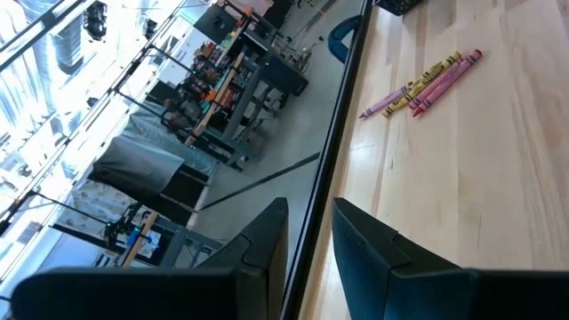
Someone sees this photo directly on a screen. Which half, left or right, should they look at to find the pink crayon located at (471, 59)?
Right
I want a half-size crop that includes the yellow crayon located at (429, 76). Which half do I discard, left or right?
Left
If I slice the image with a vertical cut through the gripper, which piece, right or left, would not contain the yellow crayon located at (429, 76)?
Left
